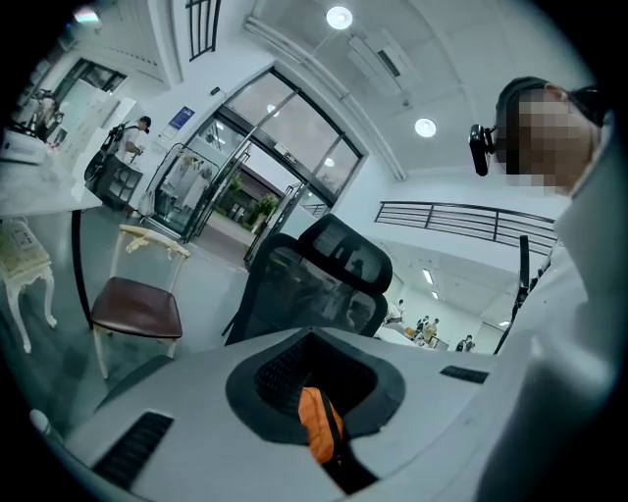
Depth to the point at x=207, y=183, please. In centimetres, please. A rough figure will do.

about 219 centimetres

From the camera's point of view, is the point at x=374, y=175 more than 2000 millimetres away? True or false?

true

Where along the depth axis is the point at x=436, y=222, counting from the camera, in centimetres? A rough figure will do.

about 280 centimetres

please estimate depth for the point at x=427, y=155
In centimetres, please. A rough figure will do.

about 305 centimetres

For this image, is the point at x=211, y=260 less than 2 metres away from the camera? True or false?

false

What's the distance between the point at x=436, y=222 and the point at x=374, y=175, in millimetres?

about 2180 millimetres

